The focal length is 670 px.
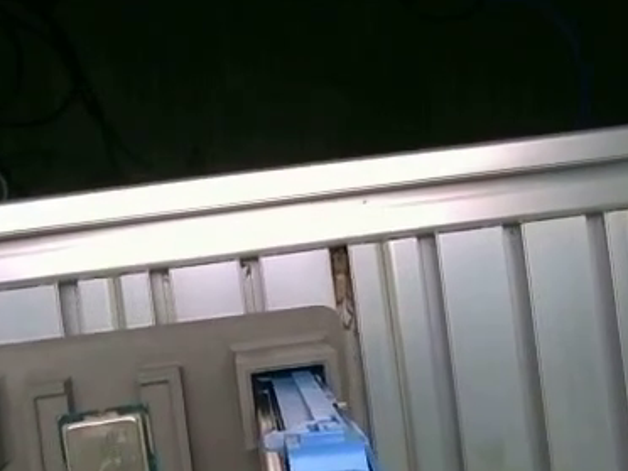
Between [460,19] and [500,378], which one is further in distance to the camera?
[460,19]

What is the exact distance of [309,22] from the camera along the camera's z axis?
1.14 meters

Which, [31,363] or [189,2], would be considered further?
[189,2]

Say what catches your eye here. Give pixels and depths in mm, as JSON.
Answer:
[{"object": "processor chip", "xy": [107, 456], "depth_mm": 264}, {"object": "grey holder tray", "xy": [184, 343], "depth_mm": 282}, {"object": "disk", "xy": [318, 444], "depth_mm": 156}]

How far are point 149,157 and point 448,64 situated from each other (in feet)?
1.75

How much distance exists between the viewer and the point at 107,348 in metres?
0.28

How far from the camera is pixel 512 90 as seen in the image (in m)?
1.18

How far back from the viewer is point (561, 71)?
1.19 m

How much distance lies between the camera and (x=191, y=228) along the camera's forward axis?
0.29m

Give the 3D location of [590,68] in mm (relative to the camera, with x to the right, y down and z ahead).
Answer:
(481, -291, 1194)

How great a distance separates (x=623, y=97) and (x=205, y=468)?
1.15 meters

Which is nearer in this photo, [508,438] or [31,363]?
[31,363]

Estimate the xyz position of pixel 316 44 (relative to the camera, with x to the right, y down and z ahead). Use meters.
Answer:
(0.003, -0.322, 1.142)

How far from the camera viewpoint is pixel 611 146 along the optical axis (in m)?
0.31

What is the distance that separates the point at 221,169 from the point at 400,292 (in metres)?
0.85

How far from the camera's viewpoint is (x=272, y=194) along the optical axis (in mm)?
297

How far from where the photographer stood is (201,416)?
0.28m

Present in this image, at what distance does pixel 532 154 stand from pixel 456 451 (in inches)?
5.48
